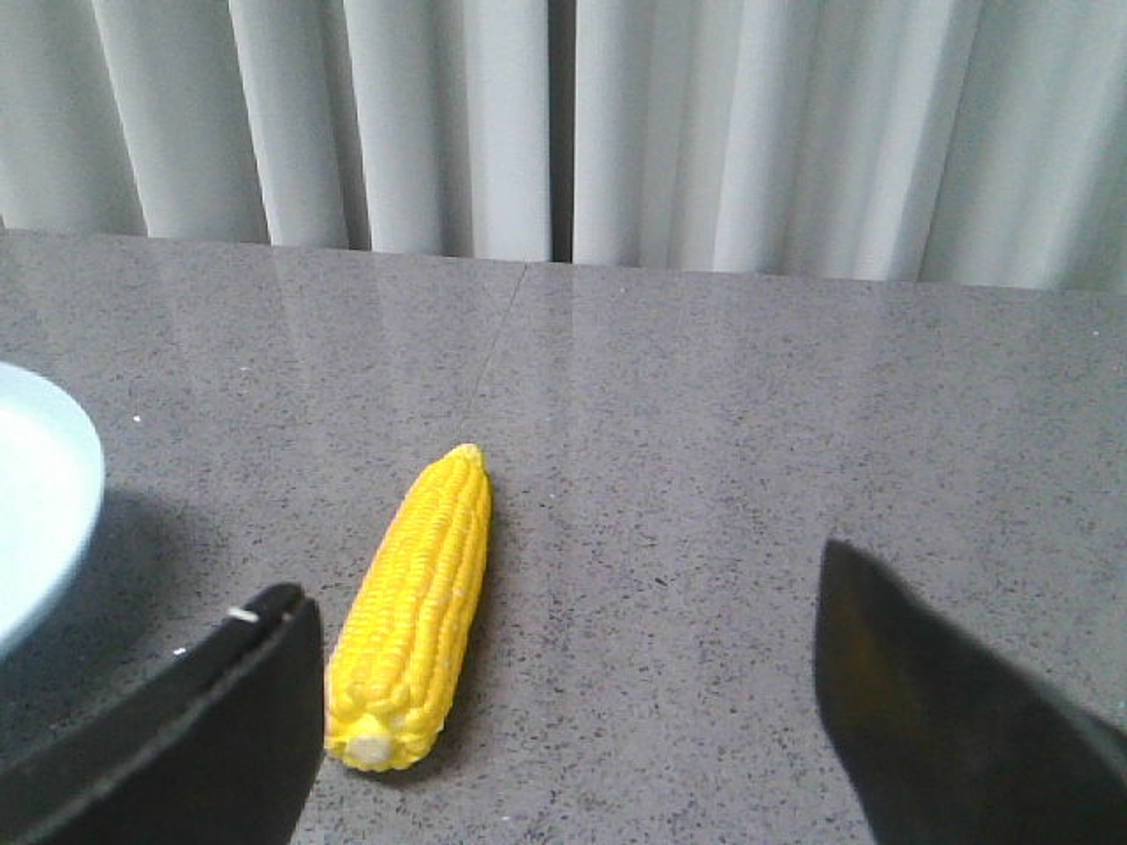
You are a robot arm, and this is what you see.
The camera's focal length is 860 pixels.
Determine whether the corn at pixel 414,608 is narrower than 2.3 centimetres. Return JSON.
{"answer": false}
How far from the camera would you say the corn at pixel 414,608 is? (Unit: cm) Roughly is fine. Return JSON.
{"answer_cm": 32}
